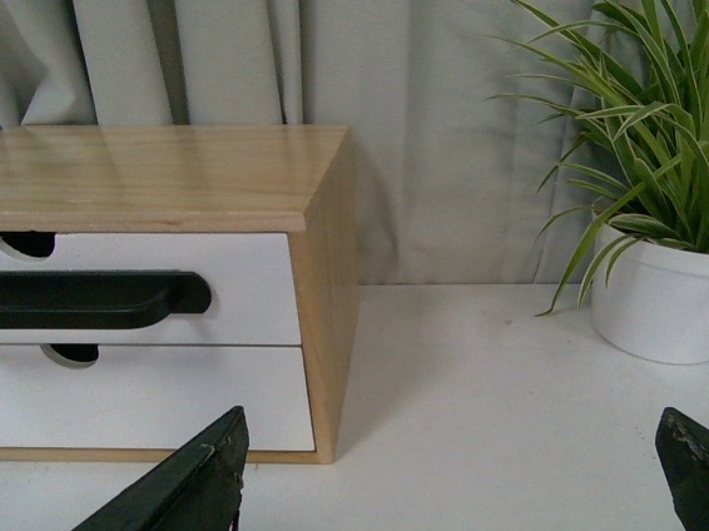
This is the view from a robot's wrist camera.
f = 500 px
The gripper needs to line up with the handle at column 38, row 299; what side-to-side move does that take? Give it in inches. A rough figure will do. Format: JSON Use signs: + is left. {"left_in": 9}
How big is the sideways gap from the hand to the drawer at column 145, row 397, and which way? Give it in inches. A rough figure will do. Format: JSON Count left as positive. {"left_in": 7}
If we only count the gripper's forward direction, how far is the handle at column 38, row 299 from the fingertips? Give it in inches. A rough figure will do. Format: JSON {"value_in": 7}
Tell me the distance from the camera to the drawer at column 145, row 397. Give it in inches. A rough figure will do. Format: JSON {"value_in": 14}
